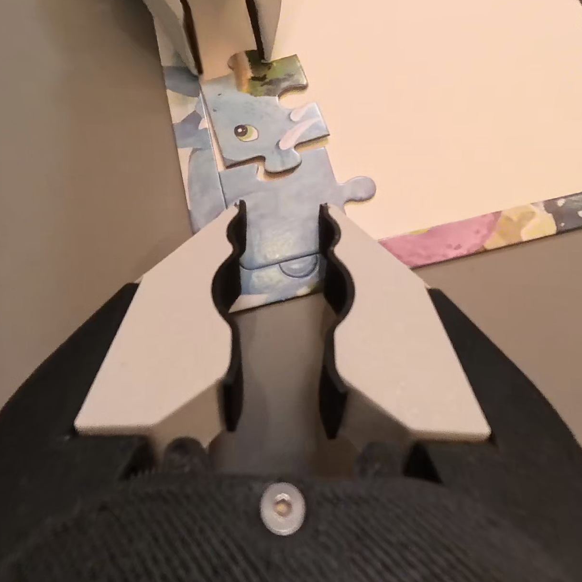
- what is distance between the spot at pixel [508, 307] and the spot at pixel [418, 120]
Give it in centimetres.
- 8.6 cm
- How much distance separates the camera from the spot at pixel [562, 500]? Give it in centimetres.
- 6.0 cm
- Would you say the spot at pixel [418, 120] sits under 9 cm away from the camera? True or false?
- False
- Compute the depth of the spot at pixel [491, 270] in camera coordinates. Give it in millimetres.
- 153 mm
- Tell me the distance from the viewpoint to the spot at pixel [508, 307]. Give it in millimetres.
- 150 mm
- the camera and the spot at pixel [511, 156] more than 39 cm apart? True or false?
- False
